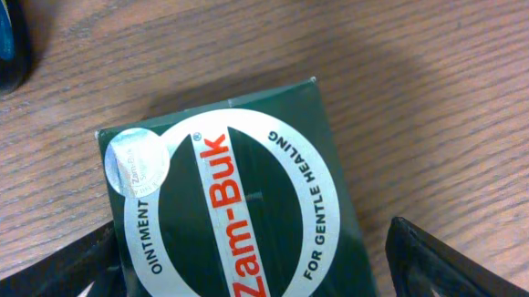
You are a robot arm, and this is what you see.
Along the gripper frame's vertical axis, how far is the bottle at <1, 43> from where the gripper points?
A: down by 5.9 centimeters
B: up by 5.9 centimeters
B: up by 5.9 centimeters
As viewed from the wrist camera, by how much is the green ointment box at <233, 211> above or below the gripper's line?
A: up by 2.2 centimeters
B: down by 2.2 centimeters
A: up by 2.2 centimeters
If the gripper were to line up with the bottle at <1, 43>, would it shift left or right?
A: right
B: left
B: left
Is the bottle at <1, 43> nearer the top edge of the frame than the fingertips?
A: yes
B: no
A: yes
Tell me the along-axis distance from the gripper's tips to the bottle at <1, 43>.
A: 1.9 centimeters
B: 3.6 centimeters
A: 1.9 centimeters
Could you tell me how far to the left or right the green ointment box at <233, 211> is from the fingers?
left by 0.6 centimeters
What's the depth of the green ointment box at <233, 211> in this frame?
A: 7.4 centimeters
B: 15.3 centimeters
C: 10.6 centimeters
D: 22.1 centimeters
A: 7.4 centimeters
